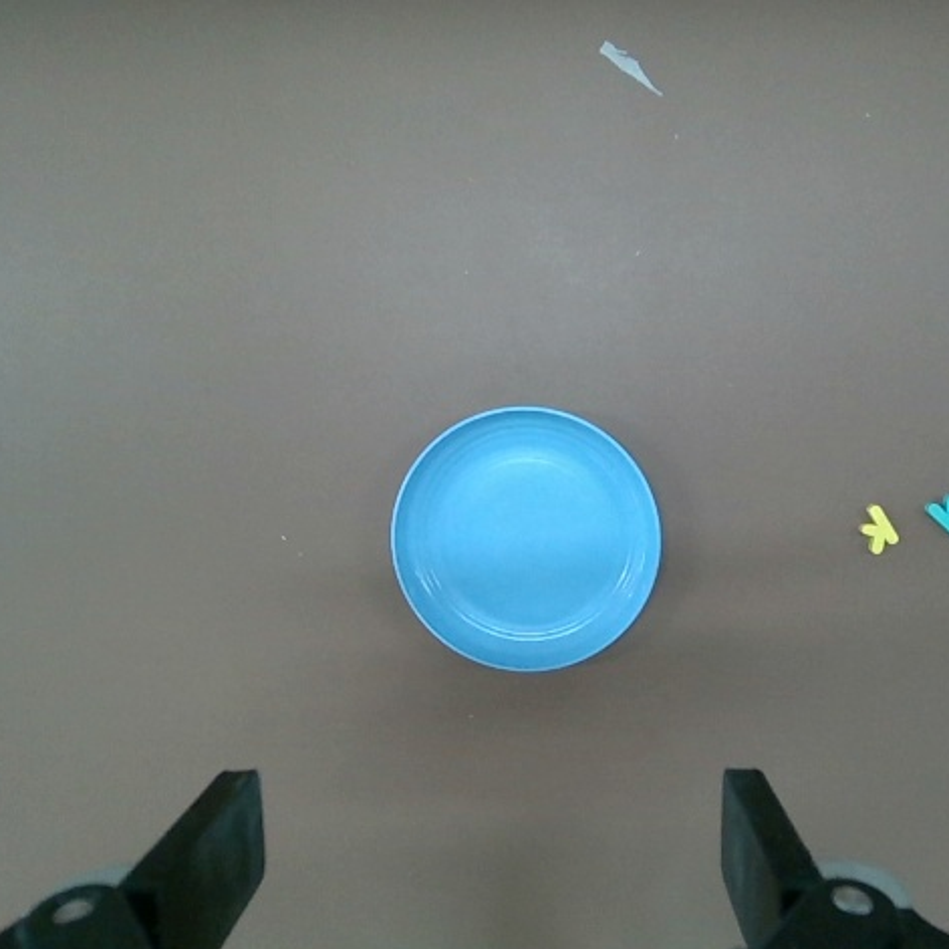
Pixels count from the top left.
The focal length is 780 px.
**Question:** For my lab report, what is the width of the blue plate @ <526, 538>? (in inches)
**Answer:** Close to 7.8 in.

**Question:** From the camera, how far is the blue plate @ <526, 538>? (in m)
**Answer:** It's 0.592 m away.

